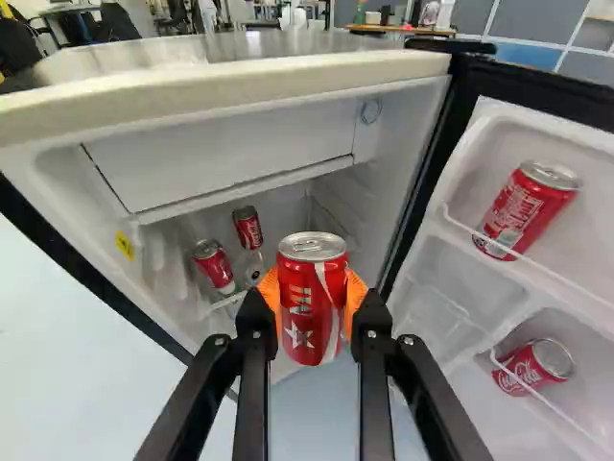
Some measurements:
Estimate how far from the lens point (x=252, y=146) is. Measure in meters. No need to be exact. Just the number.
0.26
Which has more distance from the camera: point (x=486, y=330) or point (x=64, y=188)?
point (x=486, y=330)
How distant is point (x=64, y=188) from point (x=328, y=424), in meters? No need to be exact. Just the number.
0.77
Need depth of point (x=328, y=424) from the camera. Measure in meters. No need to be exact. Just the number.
0.65
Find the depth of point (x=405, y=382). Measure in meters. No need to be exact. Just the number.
0.12
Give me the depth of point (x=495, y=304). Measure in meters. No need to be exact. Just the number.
0.31
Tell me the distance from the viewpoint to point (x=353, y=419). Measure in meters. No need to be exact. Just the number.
0.65
